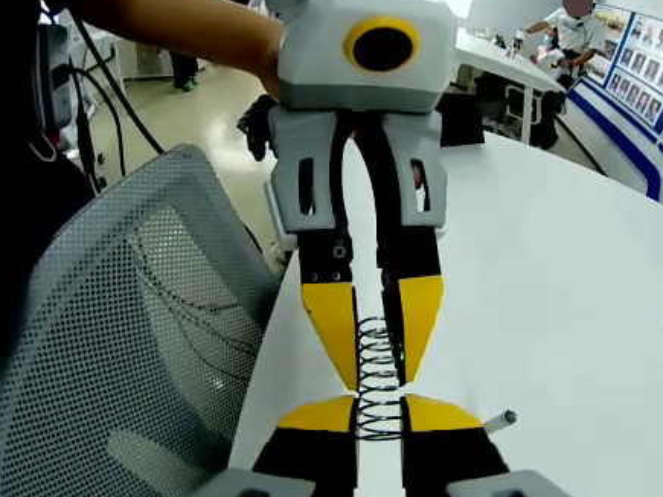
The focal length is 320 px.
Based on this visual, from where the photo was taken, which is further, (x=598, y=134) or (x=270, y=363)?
(x=598, y=134)

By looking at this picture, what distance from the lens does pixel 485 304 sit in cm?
31.8

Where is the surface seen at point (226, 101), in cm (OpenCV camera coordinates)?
(-96.8, -127.6, 253.4)

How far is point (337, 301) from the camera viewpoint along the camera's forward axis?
0.421 feet

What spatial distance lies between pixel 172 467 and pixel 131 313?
0.417 ft

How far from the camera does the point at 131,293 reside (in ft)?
0.648

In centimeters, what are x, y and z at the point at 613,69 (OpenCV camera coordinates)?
(289.5, -196.2, 201.3)

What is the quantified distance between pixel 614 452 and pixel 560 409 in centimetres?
9.8

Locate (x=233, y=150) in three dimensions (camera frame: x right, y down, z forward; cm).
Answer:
(-65.4, -63.3, 197.8)

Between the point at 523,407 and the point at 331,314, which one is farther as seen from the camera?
the point at 523,407

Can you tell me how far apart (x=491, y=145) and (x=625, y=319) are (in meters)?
0.446

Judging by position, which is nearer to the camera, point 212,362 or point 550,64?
point 212,362

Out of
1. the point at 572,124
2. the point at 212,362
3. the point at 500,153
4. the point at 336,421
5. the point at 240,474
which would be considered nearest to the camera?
the point at 240,474

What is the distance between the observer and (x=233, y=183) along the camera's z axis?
1.743 metres

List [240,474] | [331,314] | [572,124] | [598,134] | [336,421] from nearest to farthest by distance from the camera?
[240,474] → [336,421] → [331,314] → [598,134] → [572,124]

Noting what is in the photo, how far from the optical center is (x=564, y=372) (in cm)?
25.7

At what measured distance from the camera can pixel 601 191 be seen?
1.792 feet

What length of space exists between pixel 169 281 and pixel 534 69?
8.441 feet

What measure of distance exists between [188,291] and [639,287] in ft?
2.070

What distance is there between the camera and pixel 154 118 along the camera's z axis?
229.5cm

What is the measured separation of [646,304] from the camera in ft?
1.058

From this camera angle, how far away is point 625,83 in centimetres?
184.6

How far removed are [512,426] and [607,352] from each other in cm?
18.2
